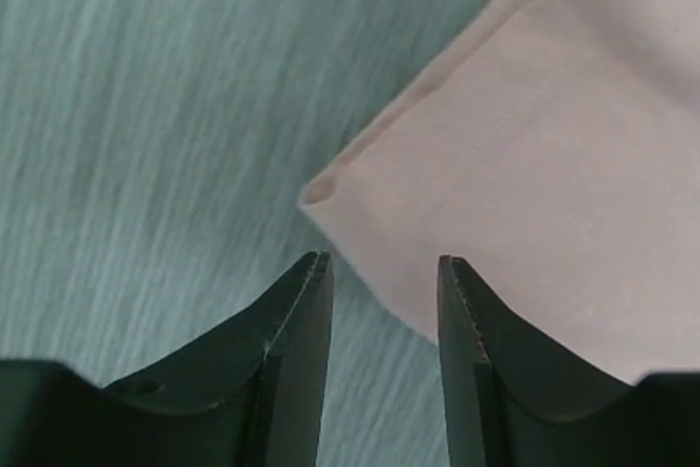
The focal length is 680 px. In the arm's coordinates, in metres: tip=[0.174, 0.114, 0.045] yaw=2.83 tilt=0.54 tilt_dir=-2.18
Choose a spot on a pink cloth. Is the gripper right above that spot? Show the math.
Pink cloth: at (675, 142)
Going straight down, the gripper lands at: (358, 213)
Error right in the picture ≈ 0.089 m
Error up in the picture ≈ 0.017 m
Picture right, in the arm's axes = (cos(yaw), sin(yaw)) = (cos(2.83), sin(2.83)) = (-0.952, 0.307)
Picture up, in the arm's axes = (-sin(yaw), cos(yaw)) = (-0.307, -0.952)
Move = error right * picture right + error up * picture up = 0.089 * (-0.952, 0.307) + 0.017 * (-0.307, -0.952) = (-0.090, 0.011) m
New position = tip + move = (0.174, 0.114) + (-0.090, 0.011) = (0.084, 0.125) m
Distance to move = sqrt((-0.090)^2 + 0.011^2) = 0.091 m
Lined up (within 0.02 m)? 0.091 >= 0.02, so no
